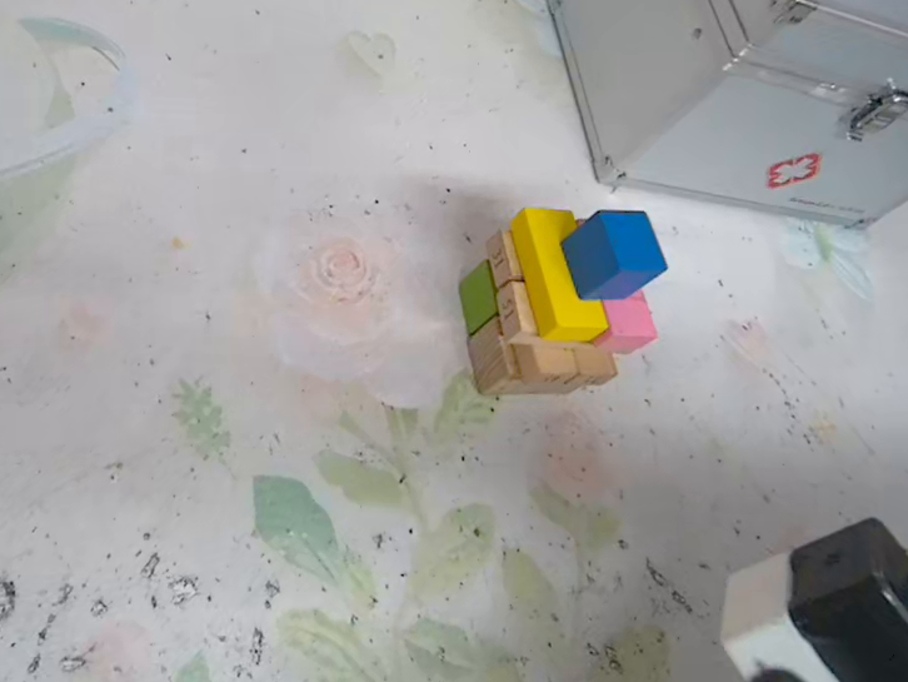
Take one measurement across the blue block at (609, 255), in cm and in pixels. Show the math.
Physical size ~ 4.0 cm
Edges: (571, 270), (656, 238)
Size in pixels = sqrt((656 - 571)**2 + (270 - 238)**2) = 91 px
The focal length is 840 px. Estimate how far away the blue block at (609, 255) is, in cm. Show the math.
Depth = focal length * physical size / size in pixels = 840 * 4.0 / 91 = 36.9 cm
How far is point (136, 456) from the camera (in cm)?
35.8
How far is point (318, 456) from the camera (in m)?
0.390
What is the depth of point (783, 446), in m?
0.507
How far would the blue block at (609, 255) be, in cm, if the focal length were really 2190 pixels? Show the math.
Depth = focal length * physical size / size in pixels = 2190 * 4.0 / 91 = 96.3 cm
